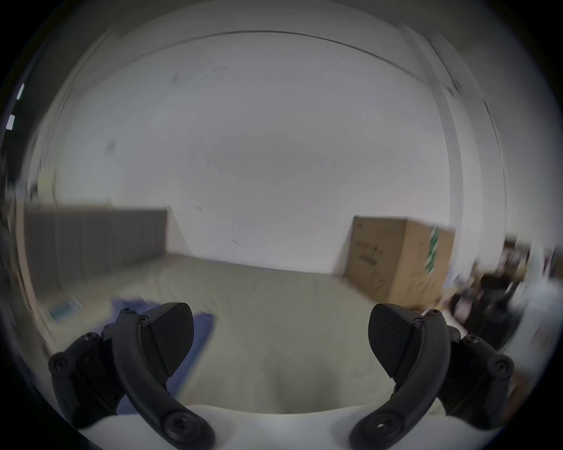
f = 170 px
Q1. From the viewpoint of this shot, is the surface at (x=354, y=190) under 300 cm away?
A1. Yes

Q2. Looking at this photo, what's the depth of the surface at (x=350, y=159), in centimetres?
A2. 126.7 cm

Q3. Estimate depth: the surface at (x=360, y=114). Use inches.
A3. 48.7 in

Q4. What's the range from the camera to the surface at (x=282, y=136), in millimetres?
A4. 1231 mm

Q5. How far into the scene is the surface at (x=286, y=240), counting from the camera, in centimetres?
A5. 128.4 cm

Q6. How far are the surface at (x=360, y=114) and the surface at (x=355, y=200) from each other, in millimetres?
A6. 844 mm

